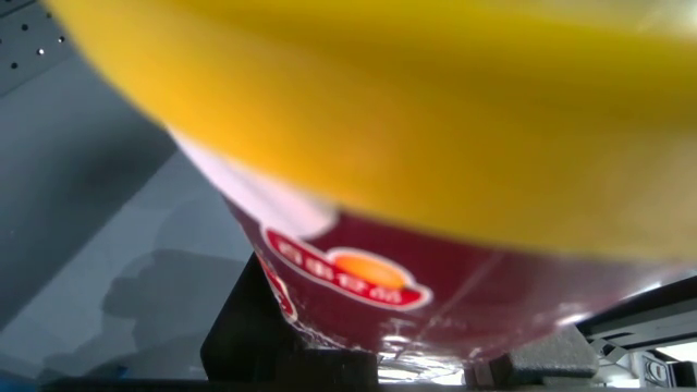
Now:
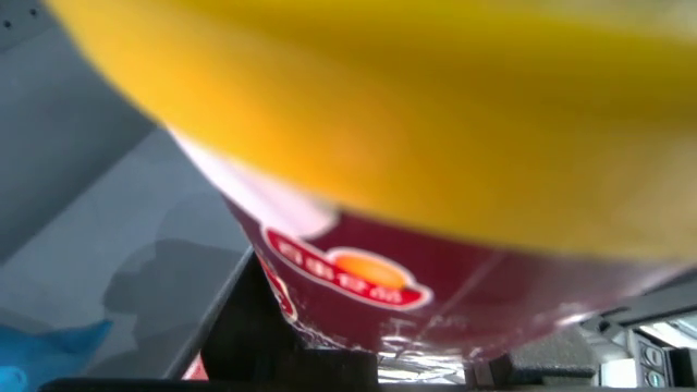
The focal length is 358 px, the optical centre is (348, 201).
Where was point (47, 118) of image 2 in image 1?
[51, 154]
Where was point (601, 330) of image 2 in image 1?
[605, 353]
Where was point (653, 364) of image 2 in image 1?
[658, 379]
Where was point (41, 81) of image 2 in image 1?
[45, 116]
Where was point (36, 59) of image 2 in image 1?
[39, 93]
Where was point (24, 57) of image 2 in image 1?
[27, 92]
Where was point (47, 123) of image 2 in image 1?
[51, 160]
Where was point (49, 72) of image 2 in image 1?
[52, 106]
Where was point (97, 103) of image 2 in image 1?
[100, 137]
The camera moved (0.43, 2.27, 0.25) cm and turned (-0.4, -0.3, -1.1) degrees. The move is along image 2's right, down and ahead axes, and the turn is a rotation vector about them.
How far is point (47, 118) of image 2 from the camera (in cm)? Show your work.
Match in image 1: (51, 154)
Lens distortion: small
Without the rotation = (51, 154) rotated by (0.4, 0.3, 1.1) degrees = (55, 146)
Shift in y = 146 - 118 = 28 px
Pixels from centre = 146 - 201 = -55 px
Depth = (focal length · move down - pixels from centre · move ahead) / shift = (358 · 2.27 - (-55) · 0.25) / 28 = (812.66 - (-13.75)) / 28 = 826.41 / 28 = 29.5 cm
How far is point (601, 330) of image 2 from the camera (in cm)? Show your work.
Match in image 1: (605, 353)
Lens distortion: small
Without the rotation = (605, 353) rotated by (0.4, 0.3, 1.1) degrees = (604, 356)
Shift in y = 356 - 330 = 26 px
Pixels from centre = 356 - 201 = 155 px
Depth = (focal length · move down - pixels from centre · move ahead) / shift = (358 · 2.27 - 155 · 0.25) / 26 = (812.66 - 38.75) / 26 = 773.91 / 26 = 29.8 cm
